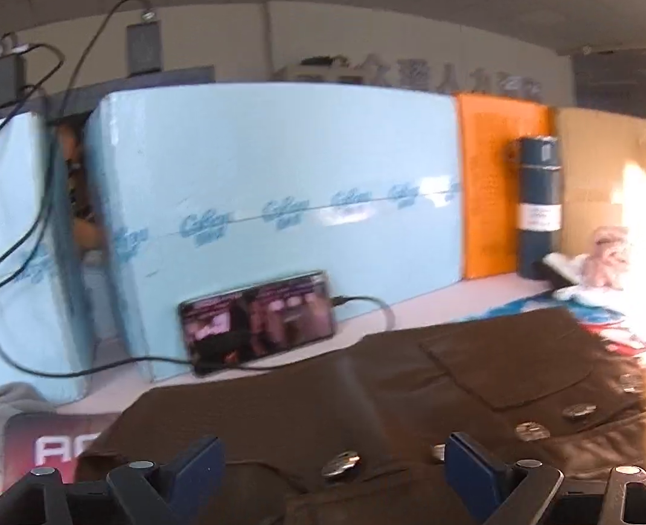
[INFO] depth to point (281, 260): 45.9cm.
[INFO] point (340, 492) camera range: 20.5cm.
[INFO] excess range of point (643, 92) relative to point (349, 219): 383.5cm.
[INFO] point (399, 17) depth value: 423.0cm.
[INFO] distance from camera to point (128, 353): 47.5cm.
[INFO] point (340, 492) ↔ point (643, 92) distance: 620.7cm.
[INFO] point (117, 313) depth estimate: 47.3cm.
